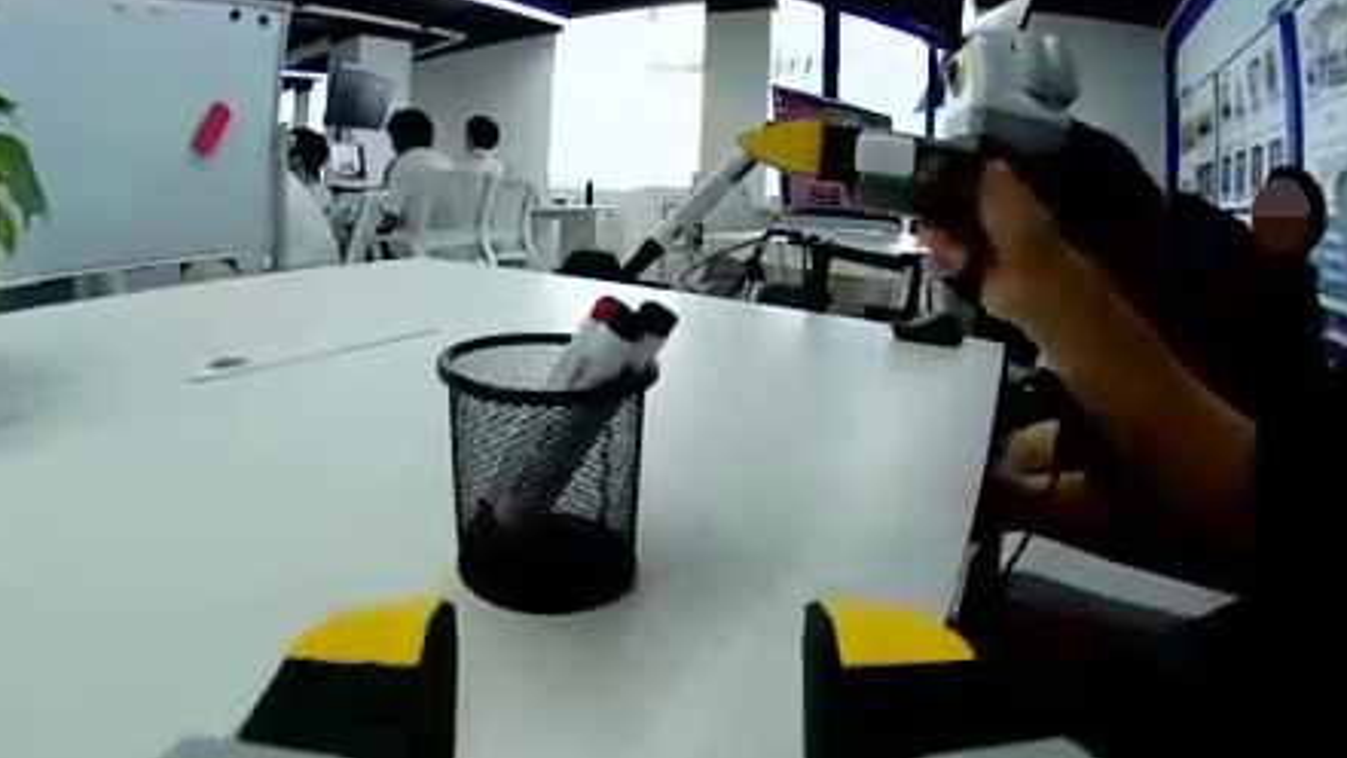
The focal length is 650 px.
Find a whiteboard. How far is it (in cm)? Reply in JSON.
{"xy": [114, 74], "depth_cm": 94.1}
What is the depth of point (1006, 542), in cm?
41.4
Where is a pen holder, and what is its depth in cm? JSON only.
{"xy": [548, 456], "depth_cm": 23.2}
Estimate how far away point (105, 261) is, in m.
1.02
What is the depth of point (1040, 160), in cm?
29.0
